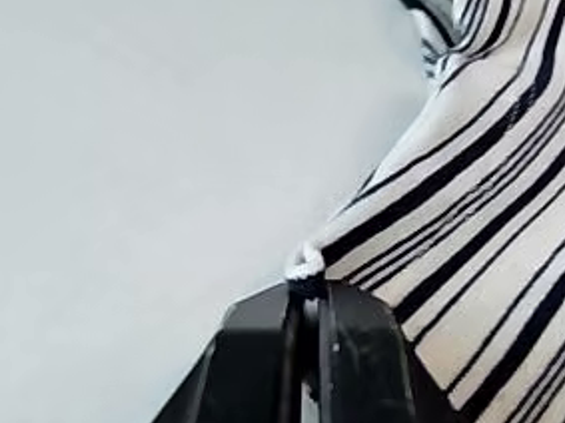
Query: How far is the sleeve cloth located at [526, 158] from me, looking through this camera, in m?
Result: Its depth is about 0.14 m.
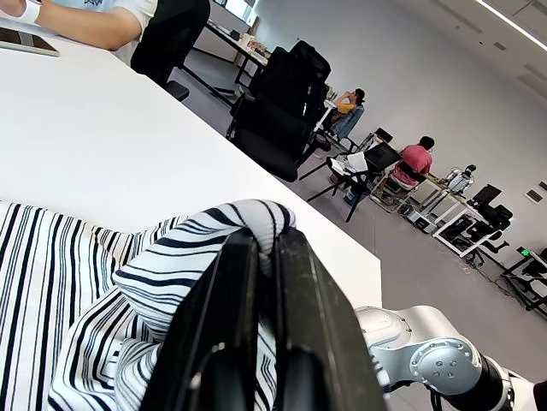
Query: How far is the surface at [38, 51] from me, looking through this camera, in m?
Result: Its depth is about 0.49 m.
